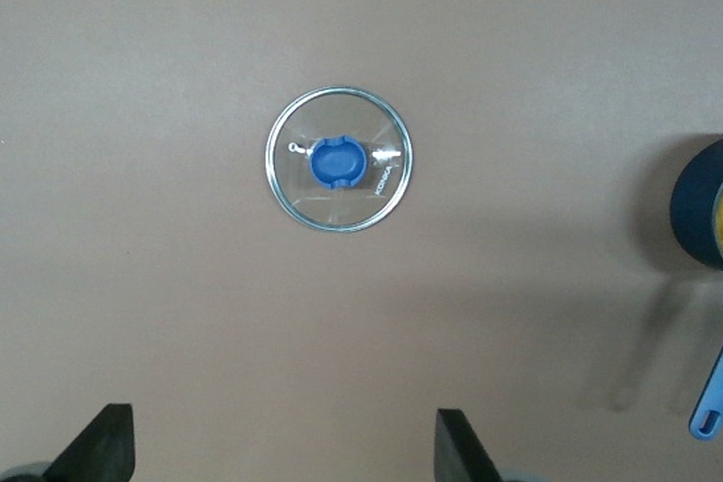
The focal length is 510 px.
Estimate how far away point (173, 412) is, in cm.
68.1
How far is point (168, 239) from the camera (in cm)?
64.0
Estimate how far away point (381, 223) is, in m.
0.622
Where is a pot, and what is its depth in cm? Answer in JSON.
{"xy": [702, 202], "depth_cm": 53.0}
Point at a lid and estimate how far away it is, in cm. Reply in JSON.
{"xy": [340, 160], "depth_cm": 55.7}
